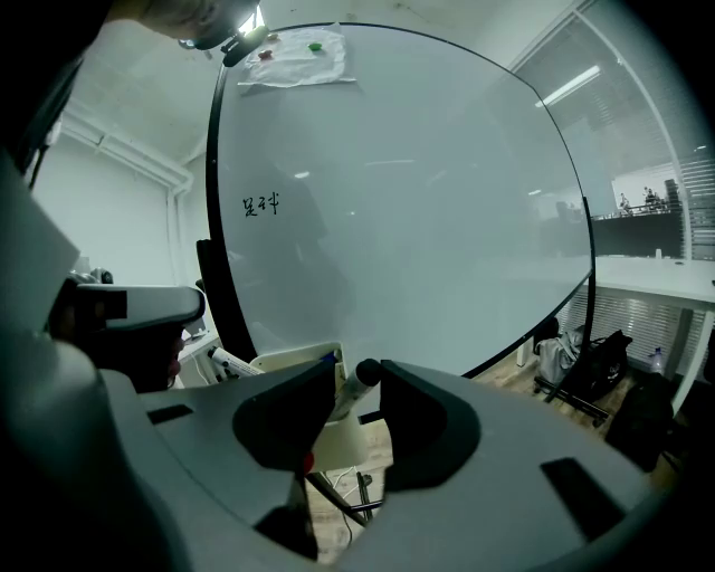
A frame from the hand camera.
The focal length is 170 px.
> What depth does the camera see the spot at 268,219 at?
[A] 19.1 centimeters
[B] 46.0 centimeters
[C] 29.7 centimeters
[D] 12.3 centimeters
[A] 19.1 centimeters
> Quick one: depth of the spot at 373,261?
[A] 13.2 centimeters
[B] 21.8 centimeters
[B] 21.8 centimeters
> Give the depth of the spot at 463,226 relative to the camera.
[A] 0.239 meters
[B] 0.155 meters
[A] 0.239 meters
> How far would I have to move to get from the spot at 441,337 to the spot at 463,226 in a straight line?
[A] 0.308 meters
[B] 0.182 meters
[B] 0.182 meters
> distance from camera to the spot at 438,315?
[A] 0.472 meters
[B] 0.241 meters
[B] 0.241 meters
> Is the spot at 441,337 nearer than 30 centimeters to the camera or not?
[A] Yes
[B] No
[A] Yes
